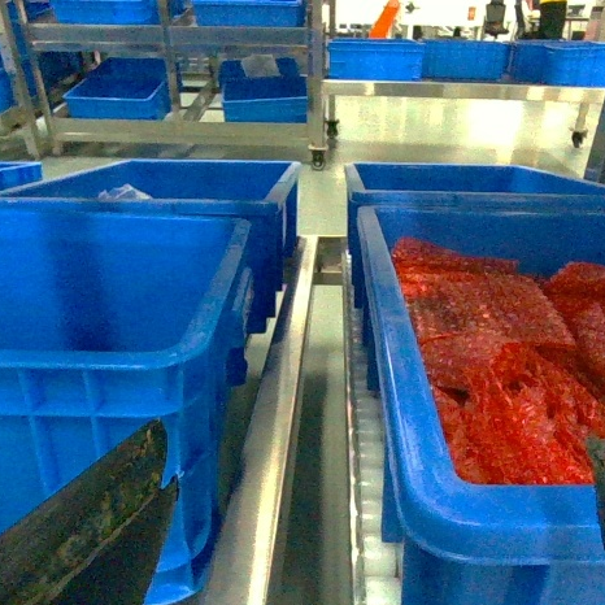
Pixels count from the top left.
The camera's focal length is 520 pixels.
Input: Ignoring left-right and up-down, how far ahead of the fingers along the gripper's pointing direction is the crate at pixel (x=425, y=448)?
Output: 58 millimeters.
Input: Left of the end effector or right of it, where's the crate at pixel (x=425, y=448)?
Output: Right.
